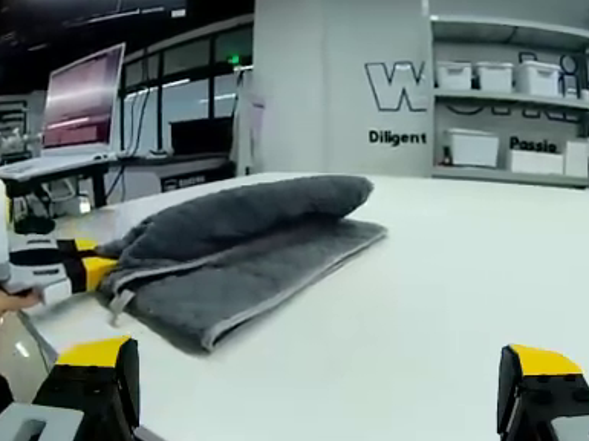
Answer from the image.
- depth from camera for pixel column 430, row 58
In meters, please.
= 1.89
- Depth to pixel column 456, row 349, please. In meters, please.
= 0.19
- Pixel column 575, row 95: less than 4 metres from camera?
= Yes.
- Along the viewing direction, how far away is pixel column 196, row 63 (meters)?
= 3.88
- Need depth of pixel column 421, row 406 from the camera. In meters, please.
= 0.15
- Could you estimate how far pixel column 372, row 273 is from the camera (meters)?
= 0.34
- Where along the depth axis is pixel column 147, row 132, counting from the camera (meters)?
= 4.48
